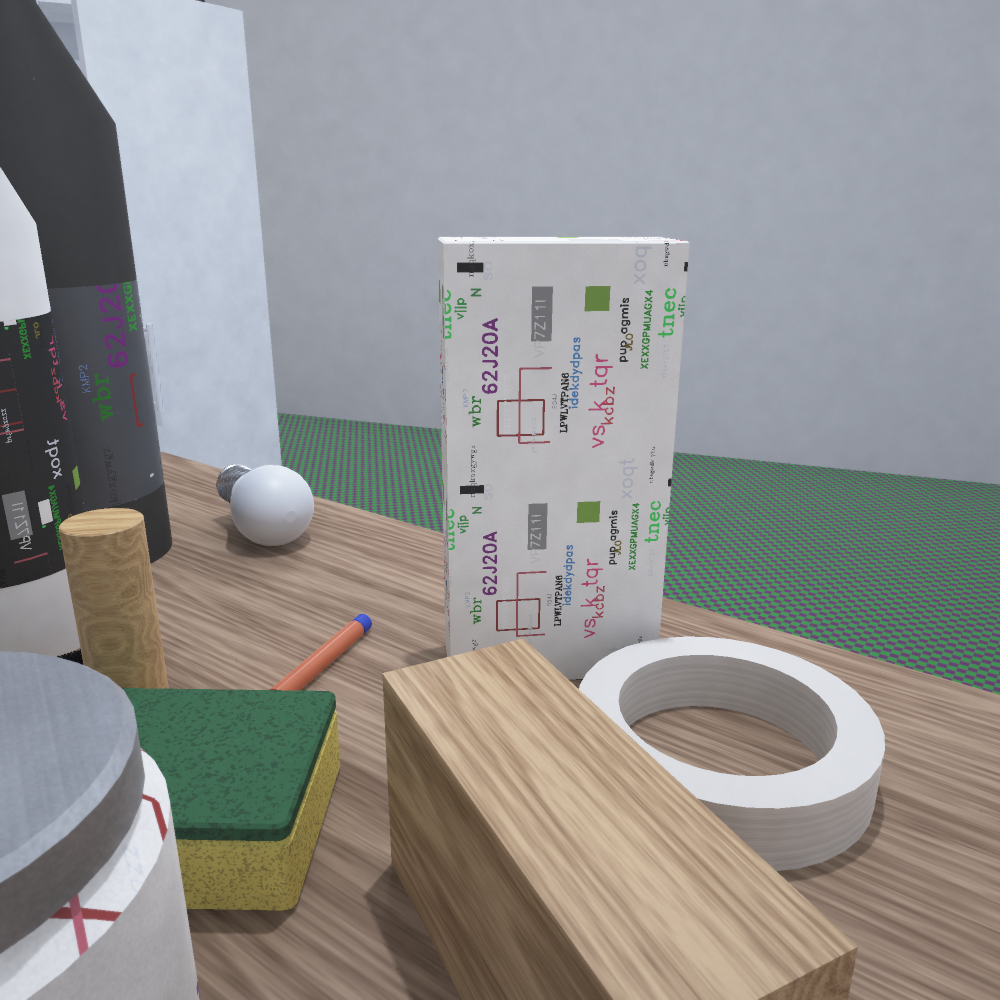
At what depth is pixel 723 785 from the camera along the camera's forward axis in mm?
262

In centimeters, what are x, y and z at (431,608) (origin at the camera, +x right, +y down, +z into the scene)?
(-3.5, 5.5, 42.9)

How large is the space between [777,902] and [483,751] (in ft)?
0.244

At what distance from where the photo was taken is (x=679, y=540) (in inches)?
88.68

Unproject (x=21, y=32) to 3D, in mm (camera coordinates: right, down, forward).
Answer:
(-221, -216, 389)

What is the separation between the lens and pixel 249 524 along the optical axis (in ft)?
1.579

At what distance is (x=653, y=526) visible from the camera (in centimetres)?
34.4

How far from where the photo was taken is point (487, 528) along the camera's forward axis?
13.21 inches

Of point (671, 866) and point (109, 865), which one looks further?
point (671, 866)

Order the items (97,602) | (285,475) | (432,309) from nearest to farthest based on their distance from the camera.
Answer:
(97,602) < (285,475) < (432,309)

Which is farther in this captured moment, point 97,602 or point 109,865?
point 97,602

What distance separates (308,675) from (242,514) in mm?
156

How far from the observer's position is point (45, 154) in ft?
1.283

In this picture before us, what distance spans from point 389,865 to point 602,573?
14.3 cm

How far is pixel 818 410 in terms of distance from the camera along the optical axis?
2.834 metres

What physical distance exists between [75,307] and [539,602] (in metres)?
0.273

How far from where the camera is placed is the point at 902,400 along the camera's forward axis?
2736 millimetres
